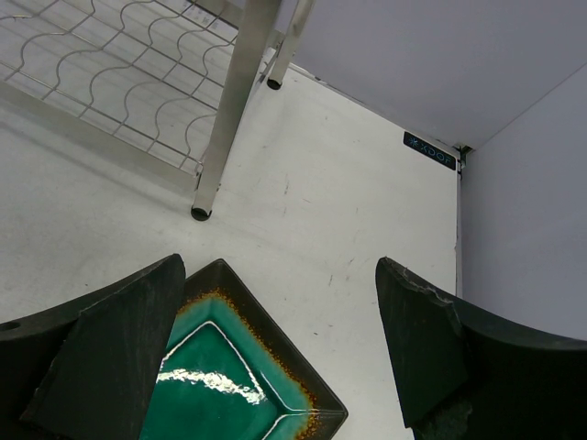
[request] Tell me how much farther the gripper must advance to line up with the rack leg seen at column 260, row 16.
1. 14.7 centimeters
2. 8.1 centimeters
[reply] 1
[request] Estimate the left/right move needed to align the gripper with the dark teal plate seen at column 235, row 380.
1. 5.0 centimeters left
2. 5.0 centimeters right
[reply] 1
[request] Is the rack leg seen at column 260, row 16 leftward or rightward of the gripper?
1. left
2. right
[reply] 1
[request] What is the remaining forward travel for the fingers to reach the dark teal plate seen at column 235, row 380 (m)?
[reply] 0.020 meters
